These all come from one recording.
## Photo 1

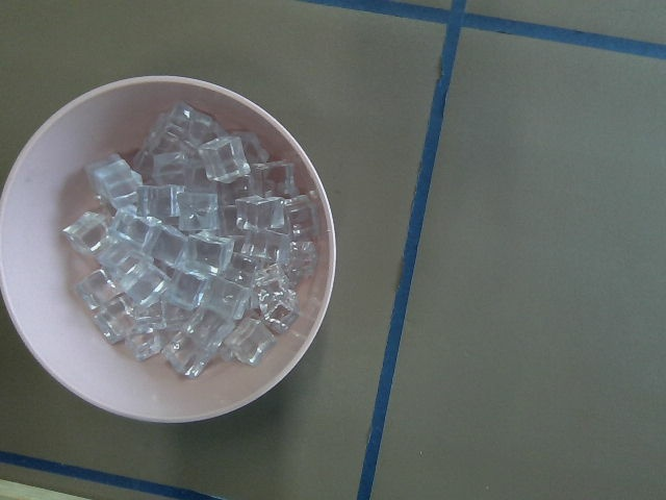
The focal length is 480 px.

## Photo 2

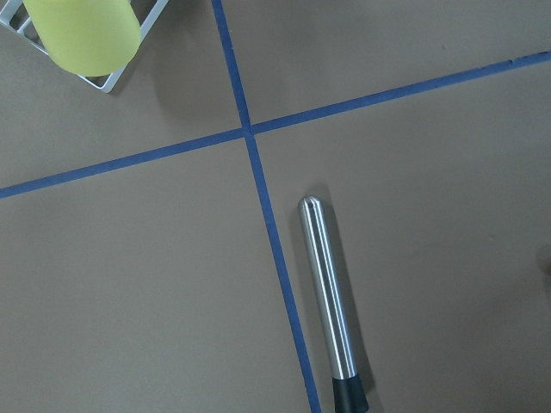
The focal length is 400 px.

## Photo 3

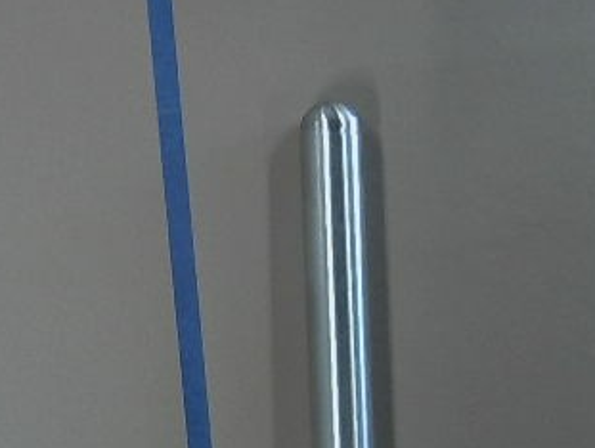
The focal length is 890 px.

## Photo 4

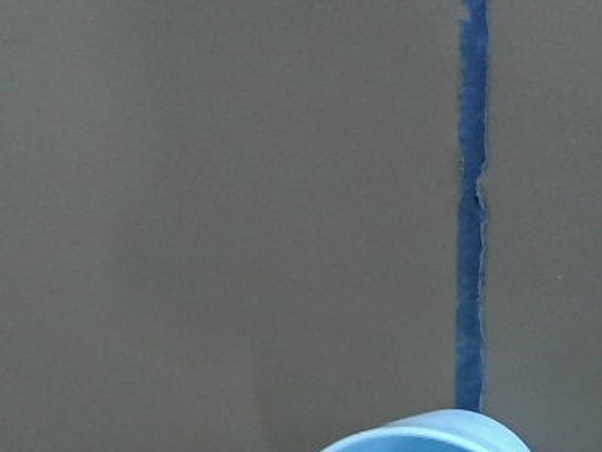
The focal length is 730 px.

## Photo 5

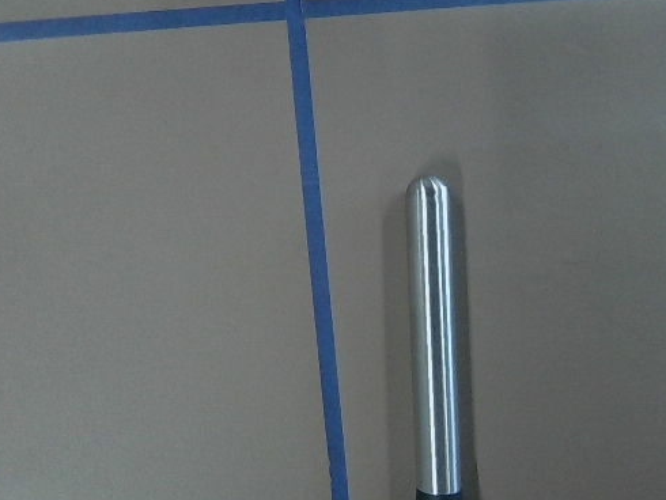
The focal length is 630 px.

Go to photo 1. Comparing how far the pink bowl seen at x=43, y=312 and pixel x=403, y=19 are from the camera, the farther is pixel x=403, y=19.
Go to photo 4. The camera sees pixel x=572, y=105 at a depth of 23.9 centimeters.
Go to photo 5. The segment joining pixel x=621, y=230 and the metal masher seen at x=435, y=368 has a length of 13.4 centimeters.
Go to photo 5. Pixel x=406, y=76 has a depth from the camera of 35.4 centimeters.
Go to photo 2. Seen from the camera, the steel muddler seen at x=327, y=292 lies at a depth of 38.0 centimeters.
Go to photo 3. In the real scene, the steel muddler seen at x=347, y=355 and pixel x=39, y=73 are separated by 16.7 centimeters, point to point.
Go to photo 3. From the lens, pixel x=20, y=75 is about 34.4 centimeters away.
